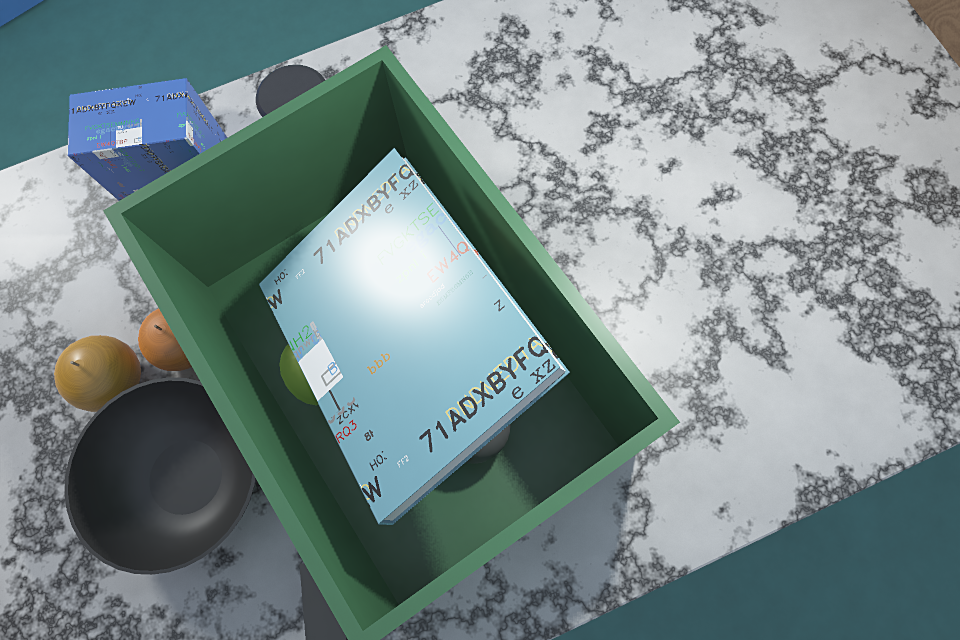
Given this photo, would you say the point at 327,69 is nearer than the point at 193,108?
No

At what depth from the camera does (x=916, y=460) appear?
634 mm

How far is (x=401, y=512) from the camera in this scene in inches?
19.23

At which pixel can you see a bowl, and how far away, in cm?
[156,478], 64.8 cm

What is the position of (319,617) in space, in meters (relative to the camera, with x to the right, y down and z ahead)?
(-0.132, 0.245, 0.582)

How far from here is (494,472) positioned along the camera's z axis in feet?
2.101

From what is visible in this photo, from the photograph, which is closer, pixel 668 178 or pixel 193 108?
pixel 193 108

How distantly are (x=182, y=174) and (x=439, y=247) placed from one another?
215mm

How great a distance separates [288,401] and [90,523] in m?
0.191

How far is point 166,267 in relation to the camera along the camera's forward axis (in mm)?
578

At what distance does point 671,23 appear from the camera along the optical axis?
2.565 feet

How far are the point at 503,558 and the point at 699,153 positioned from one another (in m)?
0.450

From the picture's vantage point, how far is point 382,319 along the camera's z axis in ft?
1.721

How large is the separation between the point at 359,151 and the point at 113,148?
8.16 inches

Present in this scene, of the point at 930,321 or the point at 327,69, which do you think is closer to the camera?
the point at 930,321

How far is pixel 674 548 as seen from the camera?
2.029ft

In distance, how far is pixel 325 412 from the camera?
526 millimetres

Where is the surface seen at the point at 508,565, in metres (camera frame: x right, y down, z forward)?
(0.025, 0.215, 0.619)
